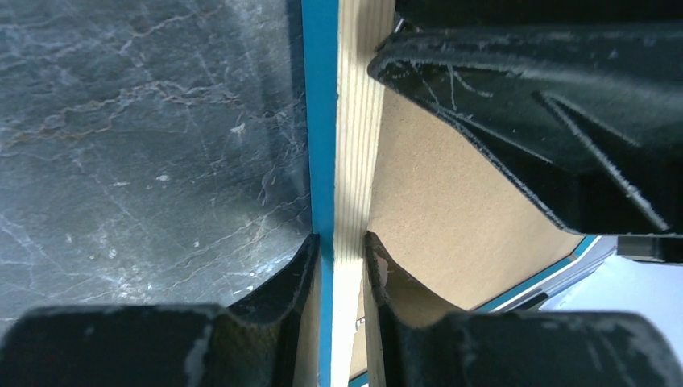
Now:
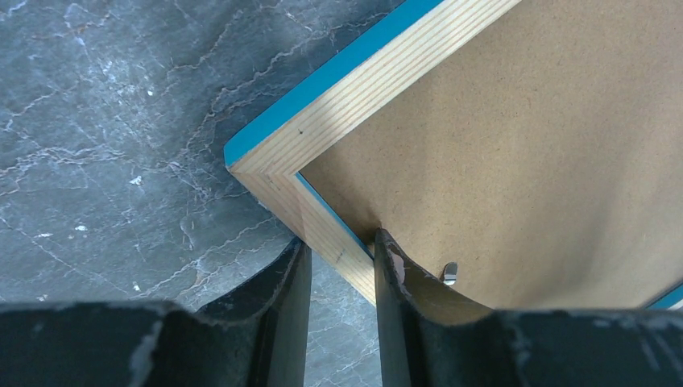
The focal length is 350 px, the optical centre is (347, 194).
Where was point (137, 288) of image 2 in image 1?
[197, 244]
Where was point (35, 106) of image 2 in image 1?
[164, 27]
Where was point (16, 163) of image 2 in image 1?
[117, 95]
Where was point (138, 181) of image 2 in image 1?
[240, 129]
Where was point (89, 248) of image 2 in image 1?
[164, 201]
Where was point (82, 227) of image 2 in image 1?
[164, 177]
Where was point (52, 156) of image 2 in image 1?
[161, 92]
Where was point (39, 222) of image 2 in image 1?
[120, 168]
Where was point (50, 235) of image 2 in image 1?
[126, 185]
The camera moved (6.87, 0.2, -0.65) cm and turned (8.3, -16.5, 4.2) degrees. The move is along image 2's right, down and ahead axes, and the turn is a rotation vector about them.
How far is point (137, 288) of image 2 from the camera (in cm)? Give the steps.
Match in image 1: (197, 244)
Lens distortion: small
Corrected for the turn = (197, 244) rotated by (-8.3, 16.5, -4.2) degrees = (309, 299)
Parallax in x = 309 - 137 = 172 px
Pixels from centre = 309 - 347 = -38 px
Depth = (focal length · move right - pixels from centre · move ahead) / parallax = (350 · 6.87 - (-38) · (-0.65)) / 172 = (2404.5 - 24.7) / 172 = 2379.8 / 172 = 13.8 cm
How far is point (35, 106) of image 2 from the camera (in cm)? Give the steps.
Match in image 1: (164, 27)
Lens distortion: small
Corrected for the turn = (164, 27) rotated by (-8.3, 16.5, -4.2) degrees = (276, 107)
Parallax in x = 276 - 35 = 241 px
Pixels from centre = 276 - 347 = -71 px
Depth = (focal length · move right - pixels from centre · move ahead) / parallax = (350 · 6.87 - (-71) · (-0.65)) / 241 = (2404.5 - 46.15) / 241 = 2358.35 / 241 = 9.8 cm
